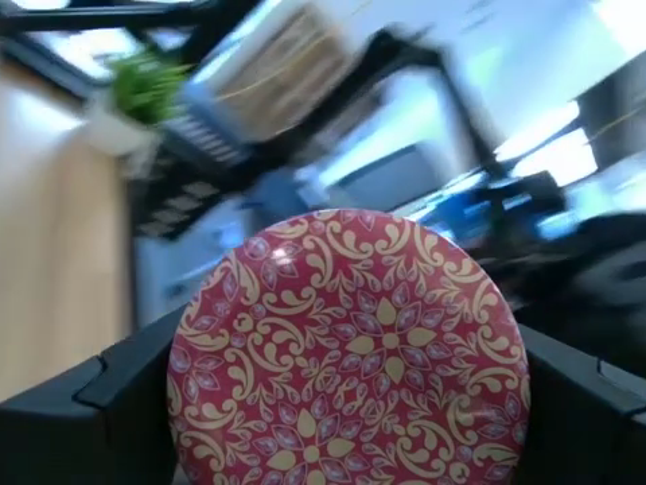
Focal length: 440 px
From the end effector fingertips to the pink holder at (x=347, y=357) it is 3.4 centimetres.
